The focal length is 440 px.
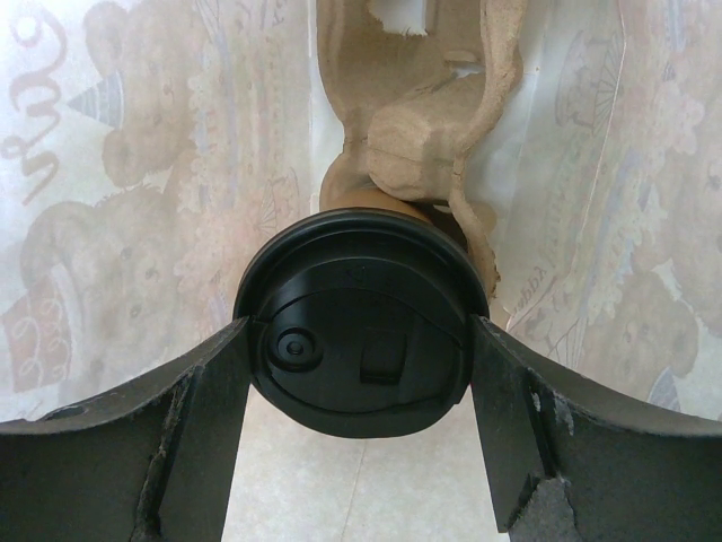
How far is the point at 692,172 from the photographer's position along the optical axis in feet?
0.618

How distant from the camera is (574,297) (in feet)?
0.761

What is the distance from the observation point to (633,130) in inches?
7.47

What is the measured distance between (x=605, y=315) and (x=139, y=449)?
22.6cm

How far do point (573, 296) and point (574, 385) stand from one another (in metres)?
0.157

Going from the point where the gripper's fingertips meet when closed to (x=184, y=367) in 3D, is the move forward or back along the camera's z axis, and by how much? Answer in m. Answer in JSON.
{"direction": "back", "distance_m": 0.049}

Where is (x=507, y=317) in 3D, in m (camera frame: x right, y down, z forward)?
(0.079, 0.026, 0.252)

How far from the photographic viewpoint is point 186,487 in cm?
9.2

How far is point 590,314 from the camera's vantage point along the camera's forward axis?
0.762ft

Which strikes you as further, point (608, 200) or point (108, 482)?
point (608, 200)

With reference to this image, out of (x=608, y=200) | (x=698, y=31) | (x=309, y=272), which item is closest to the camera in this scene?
(x=309, y=272)

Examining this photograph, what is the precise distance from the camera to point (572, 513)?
75 millimetres

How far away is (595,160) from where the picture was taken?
201 mm

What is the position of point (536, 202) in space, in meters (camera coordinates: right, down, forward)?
(0.084, -0.035, 0.219)

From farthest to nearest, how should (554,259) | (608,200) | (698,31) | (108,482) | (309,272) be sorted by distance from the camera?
(554,259) → (608,200) → (698,31) → (309,272) → (108,482)

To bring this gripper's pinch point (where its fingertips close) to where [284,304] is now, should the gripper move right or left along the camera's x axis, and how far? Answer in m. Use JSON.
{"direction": "left", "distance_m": 0.023}

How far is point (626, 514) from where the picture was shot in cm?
6.3

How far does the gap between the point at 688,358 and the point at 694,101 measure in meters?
0.126

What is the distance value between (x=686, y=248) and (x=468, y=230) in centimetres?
11.5

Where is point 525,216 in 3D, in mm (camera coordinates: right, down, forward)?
(80, -29, 224)

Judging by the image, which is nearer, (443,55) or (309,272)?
(309,272)

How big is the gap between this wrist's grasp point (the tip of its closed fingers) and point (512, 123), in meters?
0.127

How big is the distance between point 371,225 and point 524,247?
12.1 cm

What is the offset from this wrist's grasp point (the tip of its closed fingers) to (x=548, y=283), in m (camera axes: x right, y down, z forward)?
(0.098, -0.013, 0.085)

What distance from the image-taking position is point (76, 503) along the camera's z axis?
0.197 ft

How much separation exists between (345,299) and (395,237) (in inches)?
1.03
